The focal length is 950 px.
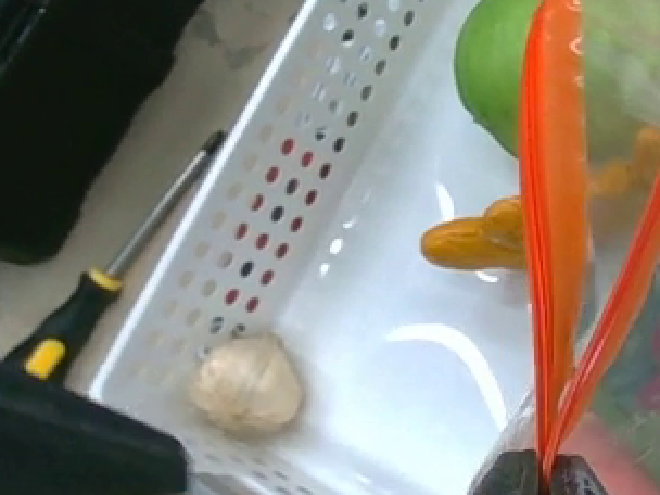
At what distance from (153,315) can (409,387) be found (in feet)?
0.39

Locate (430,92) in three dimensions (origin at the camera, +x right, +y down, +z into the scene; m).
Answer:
(0.053, -0.080, 0.488)

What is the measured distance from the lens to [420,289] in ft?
1.52

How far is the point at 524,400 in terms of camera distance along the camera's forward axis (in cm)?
42.1

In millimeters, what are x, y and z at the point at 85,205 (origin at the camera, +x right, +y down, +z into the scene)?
(-136, -25, 595)

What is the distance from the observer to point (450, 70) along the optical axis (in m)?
0.48

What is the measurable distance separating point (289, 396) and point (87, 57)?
0.21 metres

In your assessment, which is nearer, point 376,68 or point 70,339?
point 376,68

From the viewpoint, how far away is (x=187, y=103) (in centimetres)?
57.8

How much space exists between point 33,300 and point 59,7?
179 mm

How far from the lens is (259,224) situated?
18.42 inches

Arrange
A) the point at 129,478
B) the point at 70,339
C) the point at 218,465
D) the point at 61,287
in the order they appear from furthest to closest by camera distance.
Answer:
1. the point at 61,287
2. the point at 70,339
3. the point at 218,465
4. the point at 129,478

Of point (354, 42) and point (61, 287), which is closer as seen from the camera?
point (354, 42)

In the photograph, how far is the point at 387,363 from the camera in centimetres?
46.2

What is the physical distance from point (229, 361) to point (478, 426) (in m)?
0.12

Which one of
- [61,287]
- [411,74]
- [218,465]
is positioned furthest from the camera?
[61,287]

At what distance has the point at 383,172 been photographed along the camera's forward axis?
49.4 cm

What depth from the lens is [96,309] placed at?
55.5cm

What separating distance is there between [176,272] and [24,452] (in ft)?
0.94

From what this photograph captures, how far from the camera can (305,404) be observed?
0.48 meters

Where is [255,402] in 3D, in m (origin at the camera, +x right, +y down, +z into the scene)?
(-0.032, 0.073, 0.466)

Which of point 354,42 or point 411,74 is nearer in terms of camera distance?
point 354,42

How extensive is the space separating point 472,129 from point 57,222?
0.25 metres
